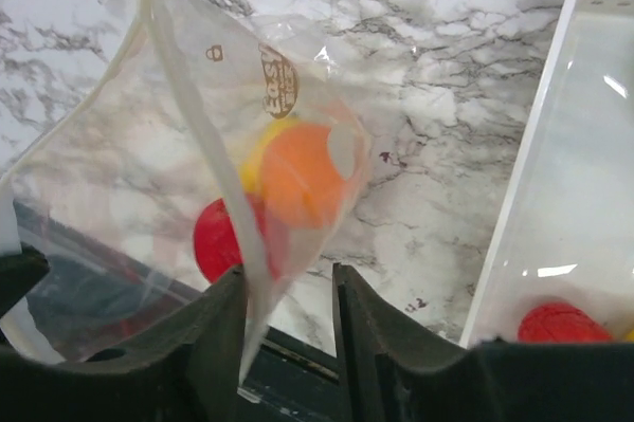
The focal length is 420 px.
Question: How far off are the gripper fingertips from the red toy fruit at (556, 322)? Tell me briefly.
Answer: The gap is 23.7 centimetres.

